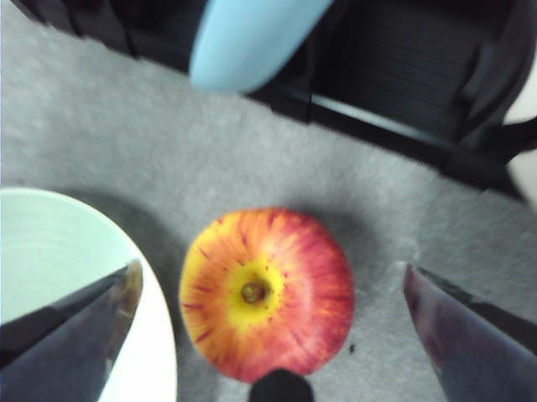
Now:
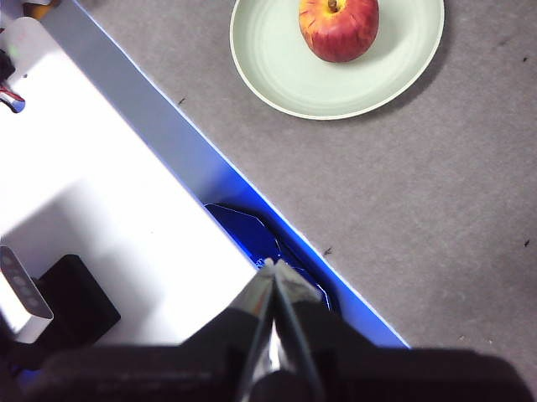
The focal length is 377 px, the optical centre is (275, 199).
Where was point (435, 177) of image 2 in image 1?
out of view
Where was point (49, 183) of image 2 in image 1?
out of view
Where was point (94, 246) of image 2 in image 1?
out of view
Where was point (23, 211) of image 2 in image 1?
out of view
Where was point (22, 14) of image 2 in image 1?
out of view
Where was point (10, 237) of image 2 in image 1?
out of view
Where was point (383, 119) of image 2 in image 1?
out of view
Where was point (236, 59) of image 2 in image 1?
out of view
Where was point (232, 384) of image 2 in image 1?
on the gripper
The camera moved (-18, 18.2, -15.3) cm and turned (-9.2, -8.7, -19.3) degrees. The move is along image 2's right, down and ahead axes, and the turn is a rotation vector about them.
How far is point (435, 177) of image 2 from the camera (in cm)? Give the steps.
Match in image 1: out of view, so can't triangulate
Depth ≈ 33.7 cm
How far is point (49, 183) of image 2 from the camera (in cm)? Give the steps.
Match in image 1: out of view, so can't triangulate
Depth ≈ 41.2 cm
